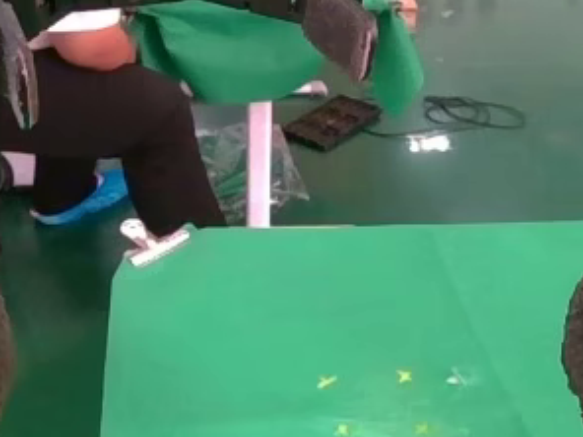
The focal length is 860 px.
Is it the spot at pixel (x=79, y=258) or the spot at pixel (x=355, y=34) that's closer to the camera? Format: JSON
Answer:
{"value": "spot at pixel (x=355, y=34)"}
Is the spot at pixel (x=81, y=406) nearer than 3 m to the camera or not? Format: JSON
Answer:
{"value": true}
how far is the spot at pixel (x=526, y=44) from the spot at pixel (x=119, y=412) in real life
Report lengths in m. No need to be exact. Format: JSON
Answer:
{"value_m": 3.0}
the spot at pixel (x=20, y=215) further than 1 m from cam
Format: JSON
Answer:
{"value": true}
